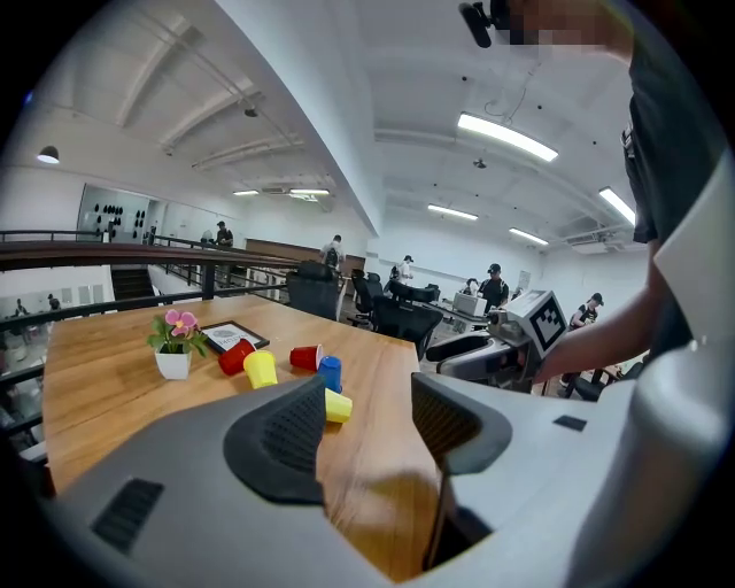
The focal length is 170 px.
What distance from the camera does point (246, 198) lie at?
496.5 centimetres

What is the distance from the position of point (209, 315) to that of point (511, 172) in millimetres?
4428

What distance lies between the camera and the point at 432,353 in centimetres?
25.9

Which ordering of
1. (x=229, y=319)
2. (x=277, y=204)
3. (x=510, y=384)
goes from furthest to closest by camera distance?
(x=277, y=204) > (x=229, y=319) > (x=510, y=384)

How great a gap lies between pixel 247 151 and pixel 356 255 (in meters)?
3.95

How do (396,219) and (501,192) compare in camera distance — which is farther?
(396,219)

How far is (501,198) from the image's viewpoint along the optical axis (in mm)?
3195

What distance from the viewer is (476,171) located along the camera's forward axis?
8.792ft

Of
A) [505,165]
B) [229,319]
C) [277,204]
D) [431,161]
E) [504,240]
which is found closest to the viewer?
[229,319]

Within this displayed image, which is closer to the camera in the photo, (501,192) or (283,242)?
(501,192)

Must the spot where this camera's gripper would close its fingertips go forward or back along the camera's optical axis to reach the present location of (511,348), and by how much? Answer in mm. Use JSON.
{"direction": "forward", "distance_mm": 63}

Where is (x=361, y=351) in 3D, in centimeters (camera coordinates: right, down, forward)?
(-2.1, 21.7, 61.8)

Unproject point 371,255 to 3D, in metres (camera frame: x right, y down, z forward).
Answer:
(0.138, -1.103, 5.019)

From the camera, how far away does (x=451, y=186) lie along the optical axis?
3427mm

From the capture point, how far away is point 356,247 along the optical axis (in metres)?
5.03

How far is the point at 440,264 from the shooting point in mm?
4805

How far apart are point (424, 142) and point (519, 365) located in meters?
3.48

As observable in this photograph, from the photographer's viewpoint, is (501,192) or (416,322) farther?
(501,192)

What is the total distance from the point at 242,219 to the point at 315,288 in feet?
19.01

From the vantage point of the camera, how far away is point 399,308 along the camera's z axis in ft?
4.02

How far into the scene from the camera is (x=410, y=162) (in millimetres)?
2966

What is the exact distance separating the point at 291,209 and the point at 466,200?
5.13 m

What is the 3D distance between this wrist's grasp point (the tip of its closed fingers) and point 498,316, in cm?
22.5

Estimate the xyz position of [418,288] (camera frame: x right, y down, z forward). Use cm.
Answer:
(35.1, -2.8, 114.7)

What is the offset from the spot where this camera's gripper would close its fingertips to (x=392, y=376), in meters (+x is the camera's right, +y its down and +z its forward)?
(0.069, 0.200, 0.385)

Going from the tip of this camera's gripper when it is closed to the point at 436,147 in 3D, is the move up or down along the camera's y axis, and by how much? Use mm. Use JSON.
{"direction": "up", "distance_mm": 2529}

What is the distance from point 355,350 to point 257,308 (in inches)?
21.08
